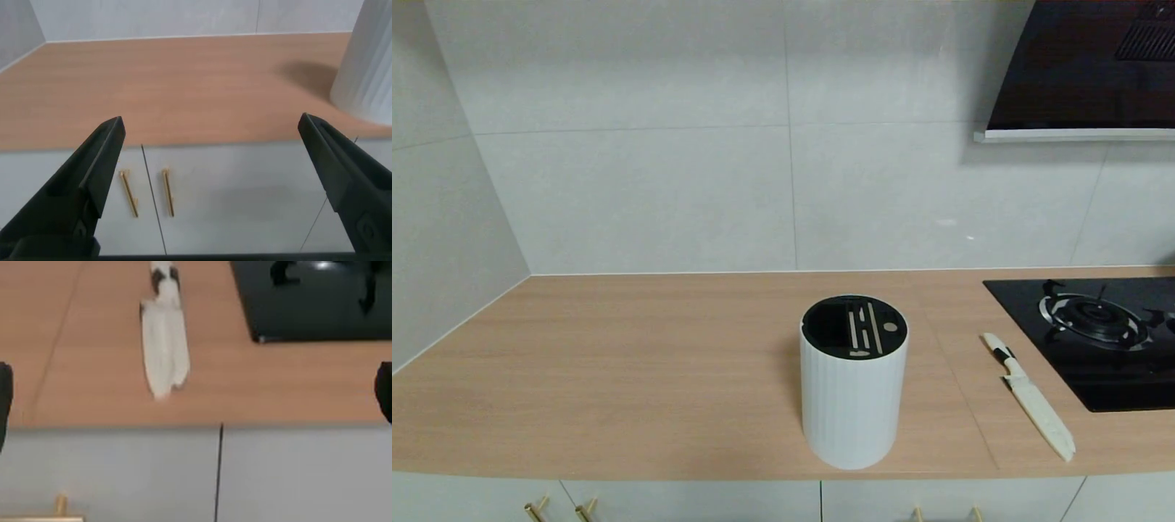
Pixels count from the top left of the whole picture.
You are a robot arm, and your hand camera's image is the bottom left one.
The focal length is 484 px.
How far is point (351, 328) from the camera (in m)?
0.470
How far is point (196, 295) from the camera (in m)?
0.532
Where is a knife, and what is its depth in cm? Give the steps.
Pixel: (163, 340)
Edges: (141, 328), (184, 324)
Span in pixels = sqrt((184 - 141)^2 + (328 - 324)^2) = 43 px
Actual span ≈ 4.2 cm
Distance from the camera = focal length * actual span / span in pixels = 484 * 4.2 / 43 = 47.3 cm
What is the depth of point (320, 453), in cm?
44.4
